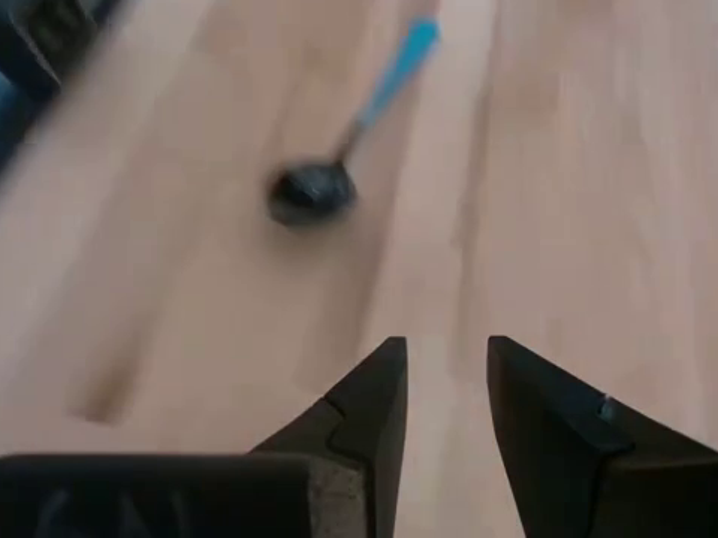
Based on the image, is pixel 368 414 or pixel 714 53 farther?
pixel 714 53

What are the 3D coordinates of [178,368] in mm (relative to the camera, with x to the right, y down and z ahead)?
(-78, 43, 218)

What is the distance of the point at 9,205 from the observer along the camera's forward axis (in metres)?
0.239

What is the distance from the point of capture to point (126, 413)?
20.8 centimetres

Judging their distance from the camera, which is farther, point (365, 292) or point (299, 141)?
point (299, 141)

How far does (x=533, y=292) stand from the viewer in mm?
257

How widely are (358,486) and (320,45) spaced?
0.307m

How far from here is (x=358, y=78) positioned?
0.989 feet

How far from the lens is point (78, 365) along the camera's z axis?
0.213m

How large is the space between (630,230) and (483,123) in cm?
11.2

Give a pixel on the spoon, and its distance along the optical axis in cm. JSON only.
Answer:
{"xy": [344, 151], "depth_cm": 27.8}

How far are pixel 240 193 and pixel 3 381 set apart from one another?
0.129m

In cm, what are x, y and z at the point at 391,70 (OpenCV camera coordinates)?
(2.1, -12.6, 30.8)

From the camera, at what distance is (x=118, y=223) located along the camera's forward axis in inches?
9.52

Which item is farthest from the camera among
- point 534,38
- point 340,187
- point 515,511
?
point 534,38

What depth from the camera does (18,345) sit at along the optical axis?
0.214m

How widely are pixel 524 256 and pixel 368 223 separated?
0.291ft

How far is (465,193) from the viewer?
0.909ft
